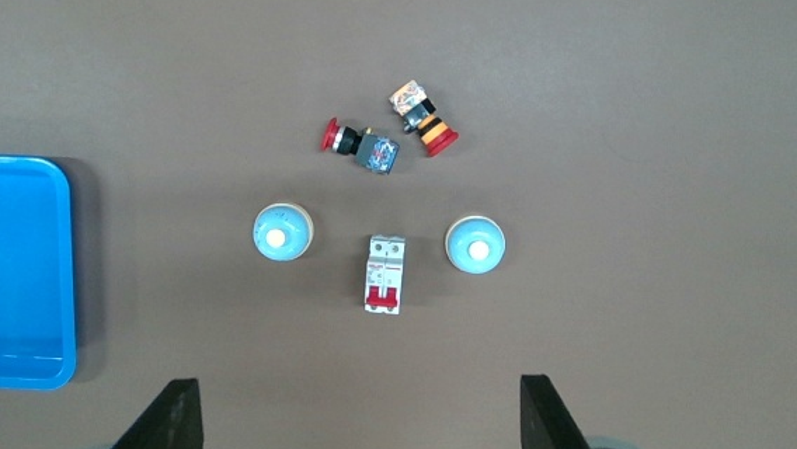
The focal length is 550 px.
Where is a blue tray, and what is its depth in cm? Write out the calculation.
Pixel: (7, 213)
Edges: (9, 157), (9, 387)
Size in pixels = 387 - 157 = 230 px
Physical size: about 25.9 cm
Depth = focal length * physical size / size in pixels = 550 * 25.9 / 230 = 61.9 cm
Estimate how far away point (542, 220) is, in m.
0.592
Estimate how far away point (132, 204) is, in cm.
60.6
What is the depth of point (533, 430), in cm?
13.4
